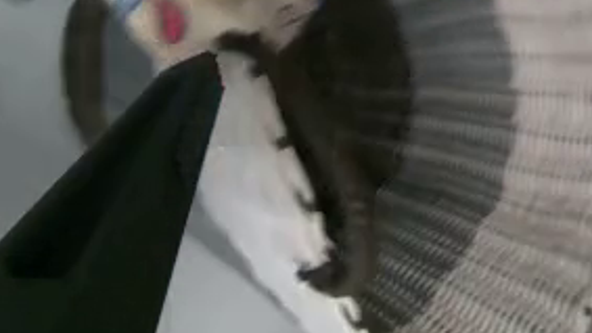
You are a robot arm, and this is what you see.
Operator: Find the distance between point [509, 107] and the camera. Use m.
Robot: about 0.609 m
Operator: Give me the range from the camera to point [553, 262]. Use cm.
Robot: about 52.1 cm
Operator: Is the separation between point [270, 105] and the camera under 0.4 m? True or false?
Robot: true
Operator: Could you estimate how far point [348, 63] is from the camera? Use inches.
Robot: about 29.7 in
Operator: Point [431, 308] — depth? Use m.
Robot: about 0.586 m
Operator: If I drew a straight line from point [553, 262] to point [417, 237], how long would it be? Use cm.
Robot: about 16.0 cm
